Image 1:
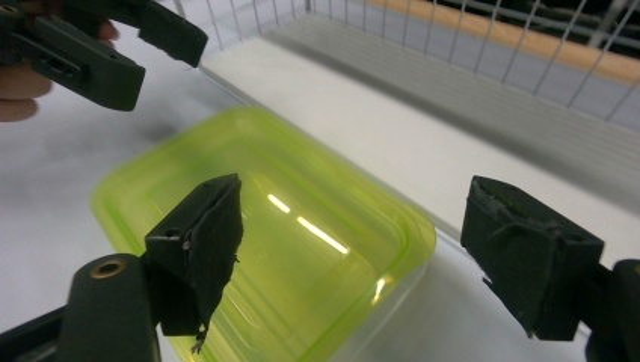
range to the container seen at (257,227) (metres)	0.21
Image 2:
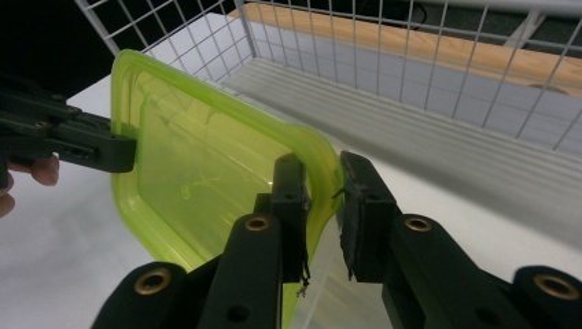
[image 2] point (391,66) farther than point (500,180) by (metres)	0.12
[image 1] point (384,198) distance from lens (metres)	0.21
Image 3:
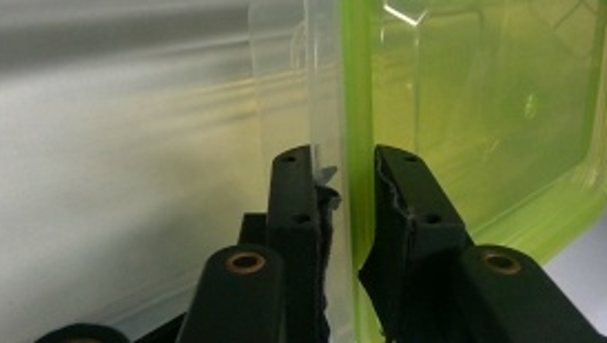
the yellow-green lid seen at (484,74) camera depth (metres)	0.17
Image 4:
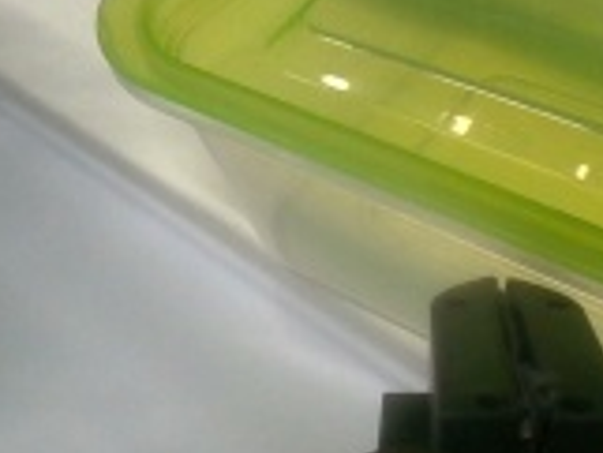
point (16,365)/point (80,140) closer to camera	point (16,365)
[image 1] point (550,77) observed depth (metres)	0.28
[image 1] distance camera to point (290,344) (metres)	0.16
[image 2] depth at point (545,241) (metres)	0.19
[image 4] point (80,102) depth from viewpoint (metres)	0.20
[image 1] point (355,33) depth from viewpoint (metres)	0.35
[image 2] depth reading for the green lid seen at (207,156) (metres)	0.18
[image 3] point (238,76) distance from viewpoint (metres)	0.17
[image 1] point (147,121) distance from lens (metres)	0.29
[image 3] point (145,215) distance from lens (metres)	0.13
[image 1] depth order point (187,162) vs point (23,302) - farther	point (187,162)
